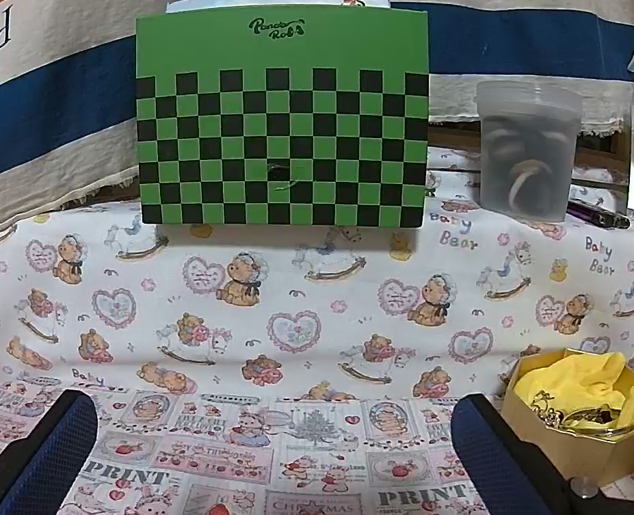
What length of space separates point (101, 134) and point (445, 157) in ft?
0.96

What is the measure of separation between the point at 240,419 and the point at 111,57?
0.28 meters

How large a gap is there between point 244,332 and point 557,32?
377 mm

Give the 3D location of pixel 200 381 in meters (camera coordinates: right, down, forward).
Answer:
(-0.088, 0.095, 0.303)

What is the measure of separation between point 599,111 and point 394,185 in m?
0.26

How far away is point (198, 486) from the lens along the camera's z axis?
0.20 meters

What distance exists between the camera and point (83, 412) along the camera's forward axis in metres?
0.09

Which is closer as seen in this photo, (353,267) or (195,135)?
(195,135)

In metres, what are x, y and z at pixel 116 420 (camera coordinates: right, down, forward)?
(-0.140, 0.116, 0.257)

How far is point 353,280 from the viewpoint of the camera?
27.8 centimetres

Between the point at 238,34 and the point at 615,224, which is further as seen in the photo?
the point at 615,224

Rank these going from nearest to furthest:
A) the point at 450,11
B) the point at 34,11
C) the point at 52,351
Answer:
the point at 34,11
the point at 52,351
the point at 450,11

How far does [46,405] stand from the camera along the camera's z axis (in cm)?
26.0

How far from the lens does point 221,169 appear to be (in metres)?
0.24

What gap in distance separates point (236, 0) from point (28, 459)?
10.76 inches

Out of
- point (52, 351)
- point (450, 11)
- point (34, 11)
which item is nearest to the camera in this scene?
point (34, 11)

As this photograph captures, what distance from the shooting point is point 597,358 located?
0.28 meters

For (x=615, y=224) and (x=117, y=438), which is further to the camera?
(x=615, y=224)

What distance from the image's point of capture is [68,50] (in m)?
0.23

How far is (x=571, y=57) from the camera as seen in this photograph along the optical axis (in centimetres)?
30.4

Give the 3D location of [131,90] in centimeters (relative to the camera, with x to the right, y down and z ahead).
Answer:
(-13.6, -12.8, 27.6)

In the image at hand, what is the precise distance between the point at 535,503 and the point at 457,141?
1.174 feet

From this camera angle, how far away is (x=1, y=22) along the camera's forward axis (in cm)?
20.8
